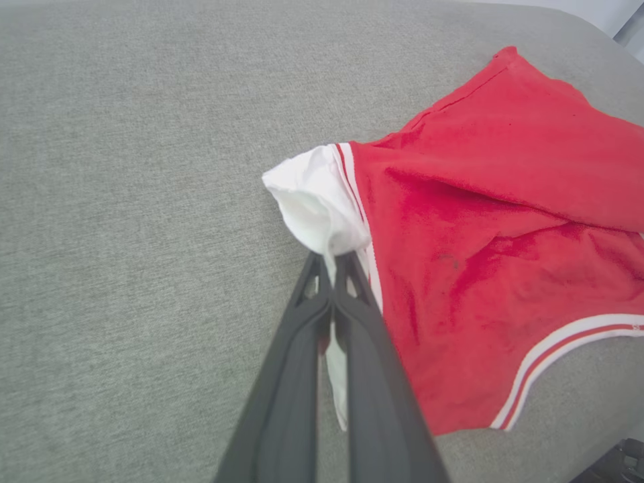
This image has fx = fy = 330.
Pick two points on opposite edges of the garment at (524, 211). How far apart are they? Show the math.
Real size ≈ 22.2 cm
Opposite edges: (453, 91), (600, 338)
Apparent size = sqrt((600 - 453)^2 + (338 - 91)^2) = 287 px
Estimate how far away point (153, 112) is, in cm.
22.6
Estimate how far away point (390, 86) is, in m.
0.29
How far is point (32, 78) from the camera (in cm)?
22.6
